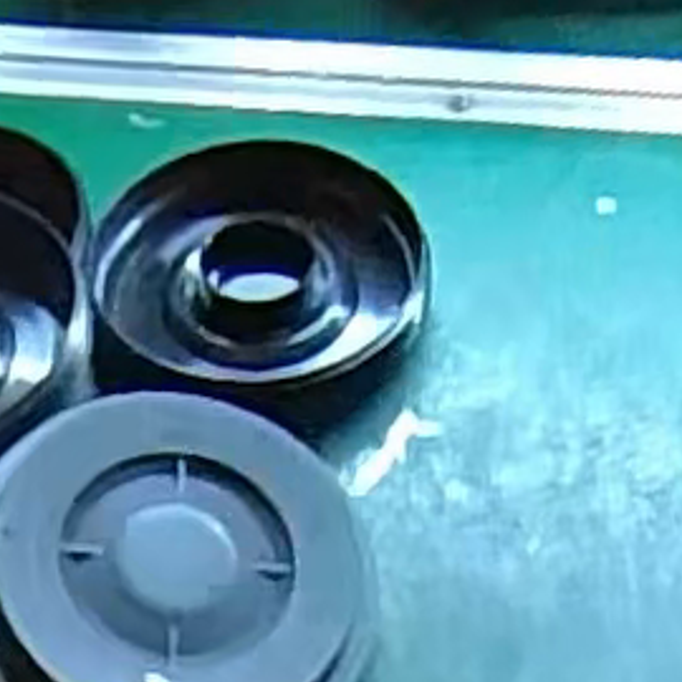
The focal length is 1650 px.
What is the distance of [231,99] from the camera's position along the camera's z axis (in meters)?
0.686

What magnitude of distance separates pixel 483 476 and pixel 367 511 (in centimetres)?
4.3

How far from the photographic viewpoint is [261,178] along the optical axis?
2.076ft

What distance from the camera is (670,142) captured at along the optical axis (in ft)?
2.209

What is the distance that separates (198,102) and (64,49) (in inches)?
2.62

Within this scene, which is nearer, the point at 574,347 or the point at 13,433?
the point at 13,433

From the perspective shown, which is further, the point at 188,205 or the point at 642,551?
the point at 188,205

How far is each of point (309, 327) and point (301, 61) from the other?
155 millimetres

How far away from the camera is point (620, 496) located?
1.825 feet

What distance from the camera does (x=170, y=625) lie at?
486mm

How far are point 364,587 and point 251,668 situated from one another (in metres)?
0.050

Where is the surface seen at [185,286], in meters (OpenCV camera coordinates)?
(-0.058, -0.020, 0.614)

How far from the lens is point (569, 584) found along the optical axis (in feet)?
1.747

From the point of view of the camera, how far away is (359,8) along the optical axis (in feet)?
2.581

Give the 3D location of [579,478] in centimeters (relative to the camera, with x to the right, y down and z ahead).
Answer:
(8.0, 4.5, 56.0)

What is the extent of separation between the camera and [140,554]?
0.499 m

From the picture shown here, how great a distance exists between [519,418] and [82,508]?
0.537ft

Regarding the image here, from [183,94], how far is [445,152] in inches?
4.58

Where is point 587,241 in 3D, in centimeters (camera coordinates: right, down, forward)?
(9.6, -3.9, 64.1)

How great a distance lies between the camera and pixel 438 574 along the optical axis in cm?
54.0
